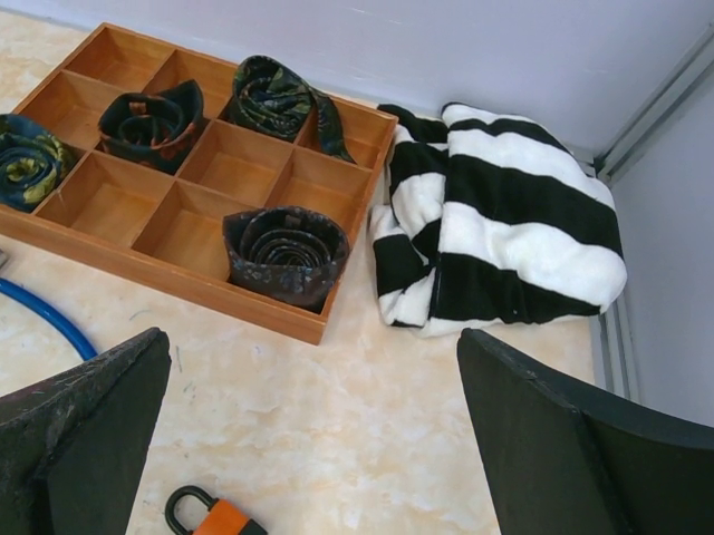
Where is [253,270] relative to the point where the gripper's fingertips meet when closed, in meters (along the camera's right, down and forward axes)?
(-0.067, -0.019, 0.219)

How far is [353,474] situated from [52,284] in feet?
0.99

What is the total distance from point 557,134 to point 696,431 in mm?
642

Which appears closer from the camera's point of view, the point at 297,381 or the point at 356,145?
the point at 297,381

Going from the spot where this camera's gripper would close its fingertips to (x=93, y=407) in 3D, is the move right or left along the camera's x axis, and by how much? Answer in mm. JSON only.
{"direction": "left", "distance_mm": 41}

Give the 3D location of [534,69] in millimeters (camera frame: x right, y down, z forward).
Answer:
(207, -231, 573)

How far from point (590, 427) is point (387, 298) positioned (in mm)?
367

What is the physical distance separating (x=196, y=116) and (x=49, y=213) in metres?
0.15

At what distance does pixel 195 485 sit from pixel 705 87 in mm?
616

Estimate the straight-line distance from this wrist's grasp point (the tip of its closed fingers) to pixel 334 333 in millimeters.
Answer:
290

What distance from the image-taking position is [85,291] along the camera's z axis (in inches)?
16.10

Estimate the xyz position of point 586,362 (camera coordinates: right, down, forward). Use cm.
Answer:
(21.8, 9.1, 47.0)

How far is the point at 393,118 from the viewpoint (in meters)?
0.52

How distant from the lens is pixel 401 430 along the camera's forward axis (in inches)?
15.87

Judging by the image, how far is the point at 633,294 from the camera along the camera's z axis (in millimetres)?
550

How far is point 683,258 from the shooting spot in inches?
19.39

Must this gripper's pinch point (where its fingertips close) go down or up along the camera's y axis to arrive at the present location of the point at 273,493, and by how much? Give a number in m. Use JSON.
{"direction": "down", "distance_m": 0.149}

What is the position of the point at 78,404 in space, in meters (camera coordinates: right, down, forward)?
(-0.053, 0.026, 0.089)

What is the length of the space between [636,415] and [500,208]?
395 mm

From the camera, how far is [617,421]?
7.8cm

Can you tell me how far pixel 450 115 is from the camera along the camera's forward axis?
593 millimetres

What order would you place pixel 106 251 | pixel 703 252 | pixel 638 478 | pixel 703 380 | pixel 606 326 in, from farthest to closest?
pixel 606 326
pixel 703 252
pixel 703 380
pixel 106 251
pixel 638 478

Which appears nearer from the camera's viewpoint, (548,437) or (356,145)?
(548,437)

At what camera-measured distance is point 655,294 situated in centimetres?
51.9

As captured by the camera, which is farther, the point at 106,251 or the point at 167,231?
the point at 167,231

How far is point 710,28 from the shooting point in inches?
19.82

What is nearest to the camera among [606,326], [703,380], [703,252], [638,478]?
[638,478]
